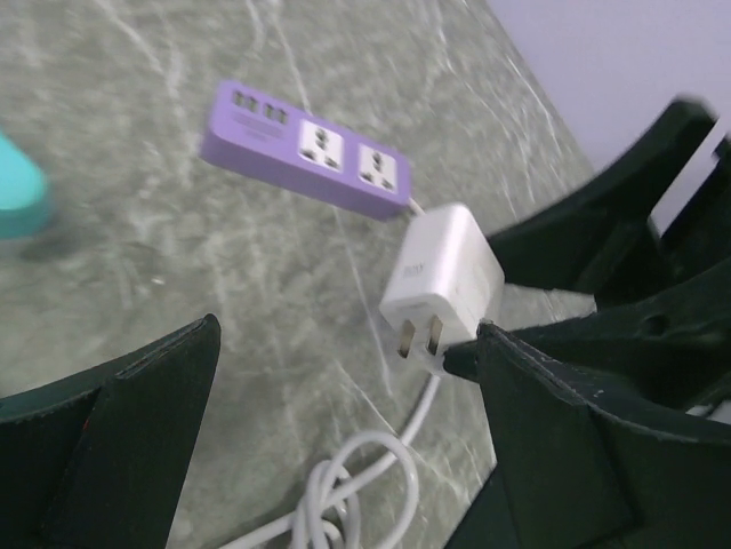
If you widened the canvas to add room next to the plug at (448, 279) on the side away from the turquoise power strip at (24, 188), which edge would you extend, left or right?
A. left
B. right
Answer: B.
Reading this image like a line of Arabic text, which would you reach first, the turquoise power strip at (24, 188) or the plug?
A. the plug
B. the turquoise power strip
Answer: A.
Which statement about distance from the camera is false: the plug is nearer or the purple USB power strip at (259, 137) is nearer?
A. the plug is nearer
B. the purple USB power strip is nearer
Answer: B.
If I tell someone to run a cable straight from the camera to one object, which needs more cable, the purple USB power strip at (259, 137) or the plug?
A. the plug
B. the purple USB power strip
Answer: B.
